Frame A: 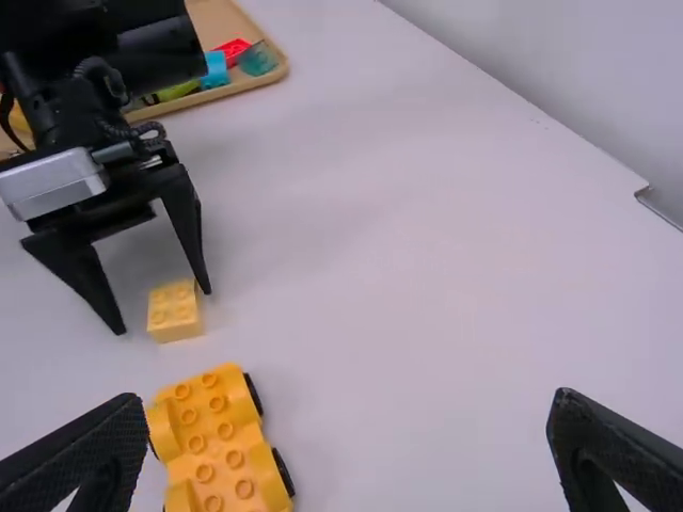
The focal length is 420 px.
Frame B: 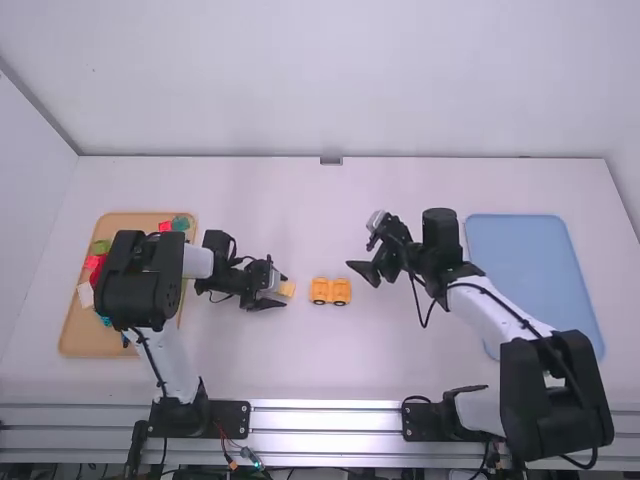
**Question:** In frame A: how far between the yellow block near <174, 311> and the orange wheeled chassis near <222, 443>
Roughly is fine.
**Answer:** About 9 cm apart.

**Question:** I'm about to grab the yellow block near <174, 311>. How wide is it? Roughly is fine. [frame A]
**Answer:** That'd be about 3 cm.

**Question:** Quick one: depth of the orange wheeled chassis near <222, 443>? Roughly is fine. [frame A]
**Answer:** Estimated at 22 cm.

